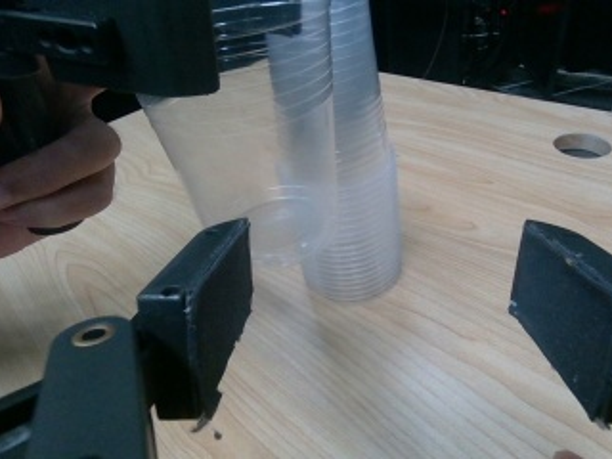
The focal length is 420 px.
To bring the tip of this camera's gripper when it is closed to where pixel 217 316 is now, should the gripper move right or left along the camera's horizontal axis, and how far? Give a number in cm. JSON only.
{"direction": "left", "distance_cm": 3.5}

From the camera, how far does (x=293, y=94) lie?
0.122m

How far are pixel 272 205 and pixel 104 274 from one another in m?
0.253

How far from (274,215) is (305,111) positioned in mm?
37

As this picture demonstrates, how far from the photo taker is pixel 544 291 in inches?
3.35

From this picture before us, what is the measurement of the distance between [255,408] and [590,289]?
0.649 ft

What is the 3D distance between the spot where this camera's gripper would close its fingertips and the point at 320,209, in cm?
4.5

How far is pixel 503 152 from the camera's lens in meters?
0.388

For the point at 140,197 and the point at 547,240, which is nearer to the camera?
the point at 547,240

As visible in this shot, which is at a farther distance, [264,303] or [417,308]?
[264,303]

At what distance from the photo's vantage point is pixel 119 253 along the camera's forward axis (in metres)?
0.362

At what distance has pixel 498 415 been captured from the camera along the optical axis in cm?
20.0

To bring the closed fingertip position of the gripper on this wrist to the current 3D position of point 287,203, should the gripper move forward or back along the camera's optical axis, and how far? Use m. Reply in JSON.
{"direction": "forward", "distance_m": 0.033}

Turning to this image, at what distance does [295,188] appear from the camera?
0.142m

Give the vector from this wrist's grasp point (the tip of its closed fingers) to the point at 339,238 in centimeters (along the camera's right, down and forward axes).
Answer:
(0.1, -0.1, 12.8)

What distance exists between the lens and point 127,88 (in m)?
0.097

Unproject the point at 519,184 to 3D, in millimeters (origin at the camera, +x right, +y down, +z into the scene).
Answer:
(185, -39, 344)

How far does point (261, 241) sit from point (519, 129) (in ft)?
1.229

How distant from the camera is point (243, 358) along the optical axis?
25.6 cm

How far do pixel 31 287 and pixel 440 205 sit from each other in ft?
1.099

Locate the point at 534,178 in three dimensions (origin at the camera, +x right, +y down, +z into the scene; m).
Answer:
(0.200, -0.044, 0.347)

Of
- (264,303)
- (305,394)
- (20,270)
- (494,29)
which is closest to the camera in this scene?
(305,394)

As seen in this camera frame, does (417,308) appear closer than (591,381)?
No

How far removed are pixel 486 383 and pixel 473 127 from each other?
30.8 centimetres

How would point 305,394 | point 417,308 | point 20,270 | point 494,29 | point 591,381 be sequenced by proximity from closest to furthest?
1. point 591,381
2. point 305,394
3. point 417,308
4. point 20,270
5. point 494,29

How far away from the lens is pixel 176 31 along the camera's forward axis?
86mm

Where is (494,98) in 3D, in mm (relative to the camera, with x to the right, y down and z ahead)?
(227, -158, 482)
